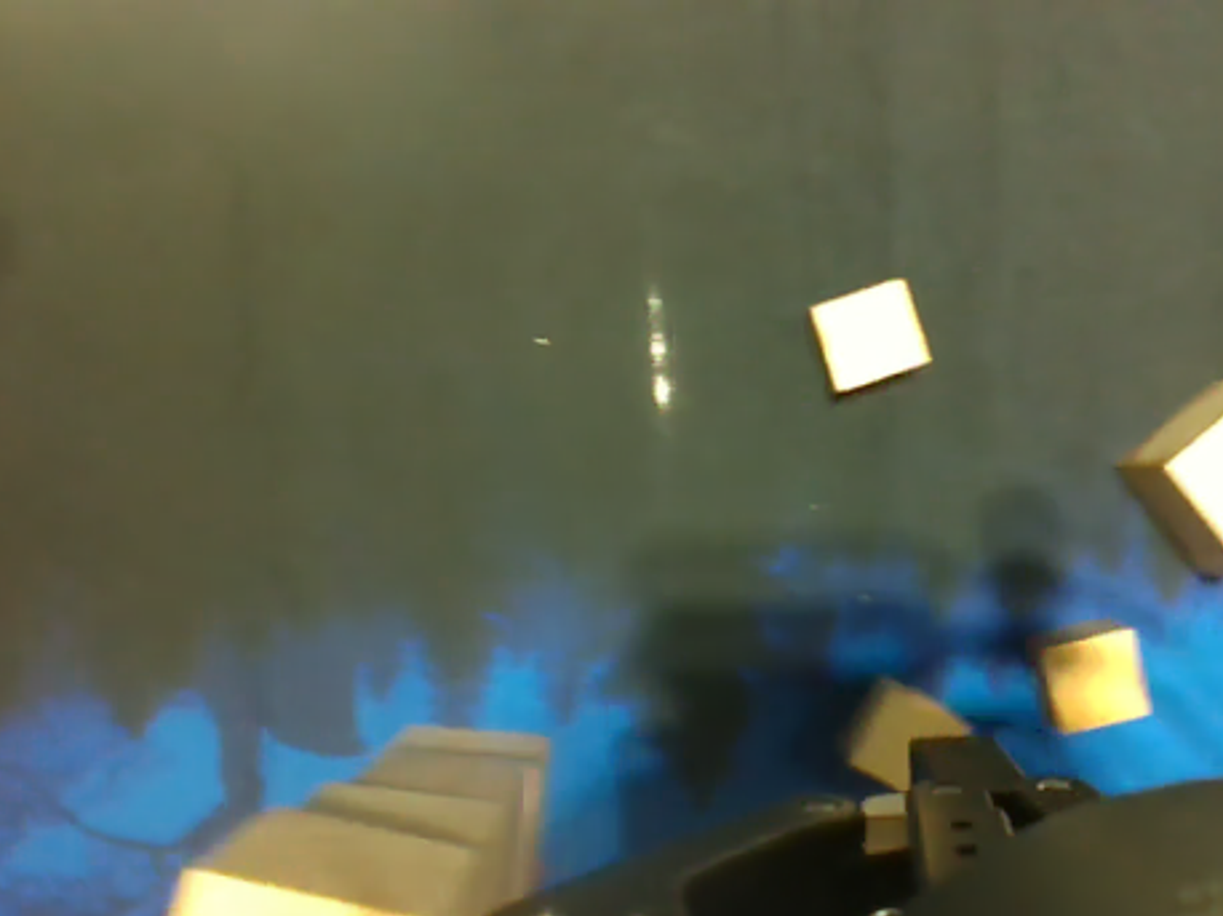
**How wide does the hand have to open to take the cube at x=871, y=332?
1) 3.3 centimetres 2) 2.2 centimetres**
1

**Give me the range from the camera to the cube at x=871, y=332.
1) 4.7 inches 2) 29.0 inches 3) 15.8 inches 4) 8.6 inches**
3

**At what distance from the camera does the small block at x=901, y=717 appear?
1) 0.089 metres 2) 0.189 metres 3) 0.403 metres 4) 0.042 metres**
3

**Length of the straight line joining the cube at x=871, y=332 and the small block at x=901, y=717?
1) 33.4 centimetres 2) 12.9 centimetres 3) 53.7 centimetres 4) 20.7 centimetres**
2

